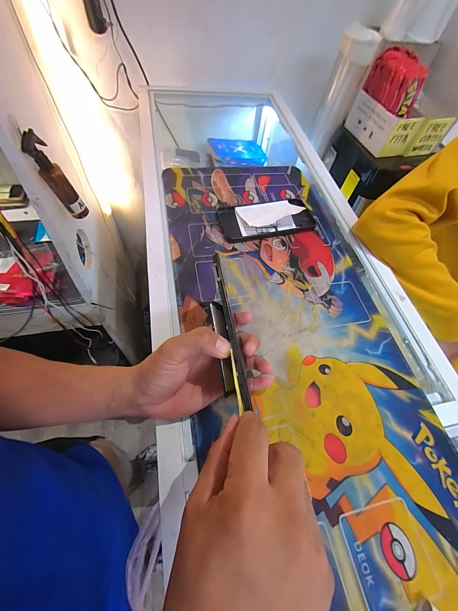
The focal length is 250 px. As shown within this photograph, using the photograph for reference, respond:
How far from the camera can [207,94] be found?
70.1 centimetres

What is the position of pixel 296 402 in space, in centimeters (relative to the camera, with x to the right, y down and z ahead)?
(8.2, 11.8, 30.7)

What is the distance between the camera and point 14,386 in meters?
0.262

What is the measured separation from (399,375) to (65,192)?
0.667m

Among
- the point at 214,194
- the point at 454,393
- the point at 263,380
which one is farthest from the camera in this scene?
the point at 214,194

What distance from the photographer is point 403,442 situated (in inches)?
11.52

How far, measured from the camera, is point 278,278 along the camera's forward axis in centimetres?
40.3

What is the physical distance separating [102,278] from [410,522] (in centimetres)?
81.2

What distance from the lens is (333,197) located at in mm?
531

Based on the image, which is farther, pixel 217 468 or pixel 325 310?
pixel 325 310

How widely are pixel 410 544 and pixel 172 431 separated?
260mm

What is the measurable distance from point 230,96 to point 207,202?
46.2cm

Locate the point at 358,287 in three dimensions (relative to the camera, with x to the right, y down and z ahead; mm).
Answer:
(208, -29, 405)

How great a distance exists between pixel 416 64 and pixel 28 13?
0.856m

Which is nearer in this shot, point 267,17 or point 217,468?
point 217,468

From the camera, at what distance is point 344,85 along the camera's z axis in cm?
63.5

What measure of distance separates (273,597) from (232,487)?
42 mm

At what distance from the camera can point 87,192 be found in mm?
754

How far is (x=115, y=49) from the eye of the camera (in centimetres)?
62.3

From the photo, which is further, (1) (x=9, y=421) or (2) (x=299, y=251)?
(2) (x=299, y=251)

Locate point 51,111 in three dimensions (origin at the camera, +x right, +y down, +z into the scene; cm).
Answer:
(-40.0, -43.8, 56.9)

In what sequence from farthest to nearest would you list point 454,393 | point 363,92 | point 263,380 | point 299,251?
point 363,92 → point 299,251 → point 454,393 → point 263,380

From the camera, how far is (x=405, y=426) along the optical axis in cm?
30.3
